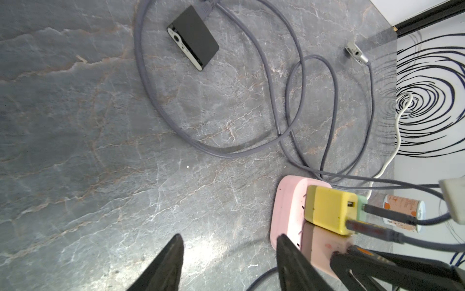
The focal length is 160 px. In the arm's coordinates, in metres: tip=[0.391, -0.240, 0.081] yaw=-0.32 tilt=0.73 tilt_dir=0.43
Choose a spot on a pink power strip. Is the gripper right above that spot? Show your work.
Pink power strip: at (288, 219)
Going straight down, the gripper lands at: (189, 203)
Error right in the picture ≈ 0.113 m
Error up in the picture ≈ -0.031 m
Picture right, in the arm's axes = (cos(yaw), sin(yaw)) = (cos(-0.32), sin(-0.32)) = (0.949, -0.315)
Picture up, in the arm's axes = (-sin(yaw), cos(yaw)) = (0.315, 0.949)
Move = error right × picture right + error up × picture up = 0.113 × (0.949, -0.315) + (-0.031) × (0.315, 0.949) = (0.097, -0.065) m
Target = tip + move = (0.391, -0.240) + (0.097, -0.065) = (0.488, -0.305) m
Length of the move = √(0.097² + (-0.065)²) = 0.117 m
Lined up (within 0.02 m)? 0.117 ≥ 0.02, so no
